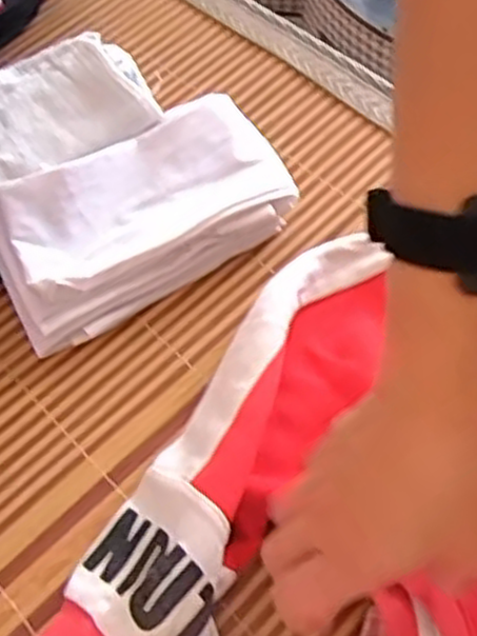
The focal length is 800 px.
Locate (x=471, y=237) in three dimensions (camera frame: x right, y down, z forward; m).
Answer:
(0.077, -0.027, 0.265)

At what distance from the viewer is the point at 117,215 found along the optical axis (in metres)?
0.47

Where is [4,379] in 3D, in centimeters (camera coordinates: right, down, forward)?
(-13.5, 3.5, 46.0)

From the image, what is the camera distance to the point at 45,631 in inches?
15.18

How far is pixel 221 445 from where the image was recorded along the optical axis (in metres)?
0.40

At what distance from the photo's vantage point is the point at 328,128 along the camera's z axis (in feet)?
1.76

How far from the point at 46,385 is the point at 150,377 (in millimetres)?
59

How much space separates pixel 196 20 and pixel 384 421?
0.40 metres

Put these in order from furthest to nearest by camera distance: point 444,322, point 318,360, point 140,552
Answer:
point 318,360 → point 140,552 → point 444,322

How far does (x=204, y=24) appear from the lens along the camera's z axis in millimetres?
588

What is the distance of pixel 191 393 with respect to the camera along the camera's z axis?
1.479 ft

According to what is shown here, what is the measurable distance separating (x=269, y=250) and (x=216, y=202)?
0.159 feet

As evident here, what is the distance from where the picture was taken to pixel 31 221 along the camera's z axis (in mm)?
461

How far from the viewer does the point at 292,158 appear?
20.73 inches

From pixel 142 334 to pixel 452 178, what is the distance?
0.814 ft

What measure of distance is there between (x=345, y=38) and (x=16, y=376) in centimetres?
78.8

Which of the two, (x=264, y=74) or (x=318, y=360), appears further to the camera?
(x=264, y=74)

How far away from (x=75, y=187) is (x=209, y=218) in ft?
0.27

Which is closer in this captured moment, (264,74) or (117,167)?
(117,167)

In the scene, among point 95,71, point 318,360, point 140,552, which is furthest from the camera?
point 95,71

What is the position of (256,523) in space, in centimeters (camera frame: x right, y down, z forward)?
(0.8, 10.0, 39.8)

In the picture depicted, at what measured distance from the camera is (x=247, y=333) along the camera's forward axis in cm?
43.8

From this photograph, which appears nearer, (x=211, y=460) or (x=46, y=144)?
(x=211, y=460)
